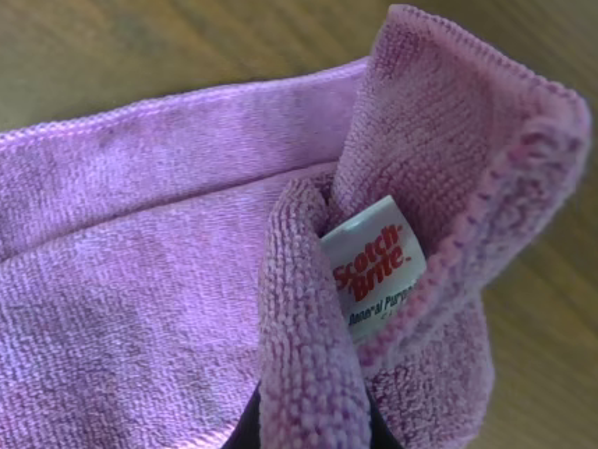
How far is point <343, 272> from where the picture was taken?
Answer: 11.2 centimetres
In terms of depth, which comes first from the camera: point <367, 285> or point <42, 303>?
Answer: point <367, 285>
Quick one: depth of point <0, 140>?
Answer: 15.0 centimetres
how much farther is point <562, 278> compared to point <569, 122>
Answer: 12.3 centimetres
